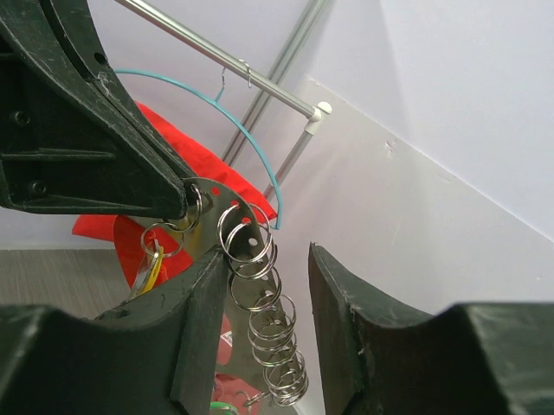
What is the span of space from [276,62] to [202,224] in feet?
2.630

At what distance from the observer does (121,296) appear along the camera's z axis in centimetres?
73.2

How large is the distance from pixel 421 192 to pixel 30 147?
628 mm

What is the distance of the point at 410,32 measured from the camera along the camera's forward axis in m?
0.676

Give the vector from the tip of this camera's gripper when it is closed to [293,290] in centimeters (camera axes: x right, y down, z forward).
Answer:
(5.1, 16.7, 64.8)

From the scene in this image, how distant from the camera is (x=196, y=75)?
2.462 feet

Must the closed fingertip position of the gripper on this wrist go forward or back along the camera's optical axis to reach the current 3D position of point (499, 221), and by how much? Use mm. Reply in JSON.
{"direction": "forward", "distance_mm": 408}

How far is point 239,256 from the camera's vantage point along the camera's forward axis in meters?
0.138

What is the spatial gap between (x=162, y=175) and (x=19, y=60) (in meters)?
0.069

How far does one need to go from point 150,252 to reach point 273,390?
0.328 ft

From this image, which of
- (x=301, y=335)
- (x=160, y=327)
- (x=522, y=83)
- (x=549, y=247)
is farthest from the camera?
(x=301, y=335)

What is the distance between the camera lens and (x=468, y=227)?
0.585 m

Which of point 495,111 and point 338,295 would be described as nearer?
point 338,295

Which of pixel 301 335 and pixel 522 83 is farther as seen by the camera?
pixel 301 335

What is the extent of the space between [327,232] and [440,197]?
241 mm

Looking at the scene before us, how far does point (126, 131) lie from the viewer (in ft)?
0.443

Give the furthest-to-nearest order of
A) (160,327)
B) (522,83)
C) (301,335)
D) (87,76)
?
(301,335) > (522,83) > (87,76) > (160,327)

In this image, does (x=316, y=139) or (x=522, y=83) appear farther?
(x=316, y=139)

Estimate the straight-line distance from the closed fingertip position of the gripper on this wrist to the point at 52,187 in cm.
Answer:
10.0

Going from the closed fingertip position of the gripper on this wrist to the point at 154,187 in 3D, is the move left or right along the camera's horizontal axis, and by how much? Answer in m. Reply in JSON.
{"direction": "left", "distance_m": 0.045}

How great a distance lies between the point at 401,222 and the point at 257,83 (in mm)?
373

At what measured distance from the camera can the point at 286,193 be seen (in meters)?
0.835

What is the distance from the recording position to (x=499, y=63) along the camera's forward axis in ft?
1.896

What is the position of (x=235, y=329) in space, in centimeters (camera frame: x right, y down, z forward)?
(-1.8, 5.7, 16.3)

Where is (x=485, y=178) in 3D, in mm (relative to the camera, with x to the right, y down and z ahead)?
(364, -56, 576)

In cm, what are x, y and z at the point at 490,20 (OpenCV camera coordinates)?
(38.4, -33.6, 59.2)

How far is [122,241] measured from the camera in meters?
0.162
